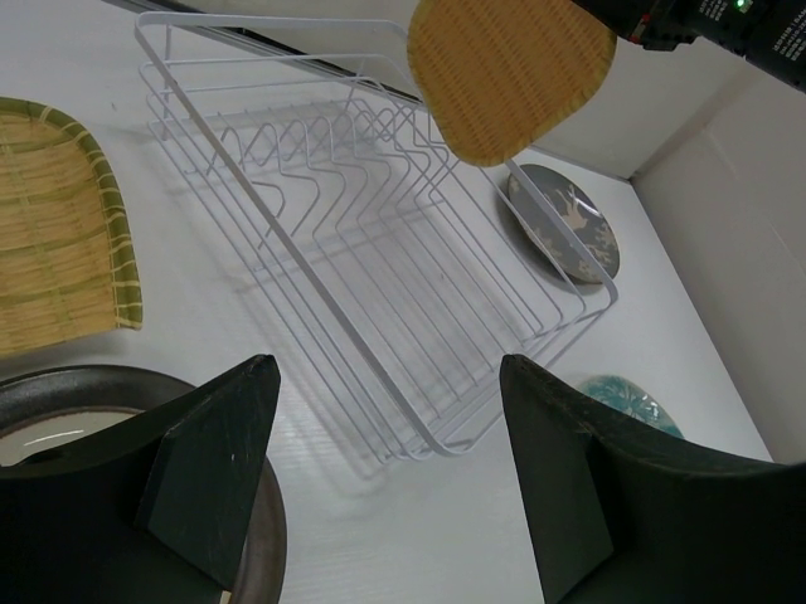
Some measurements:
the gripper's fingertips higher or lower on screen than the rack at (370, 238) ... lower
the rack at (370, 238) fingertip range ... 39 cm
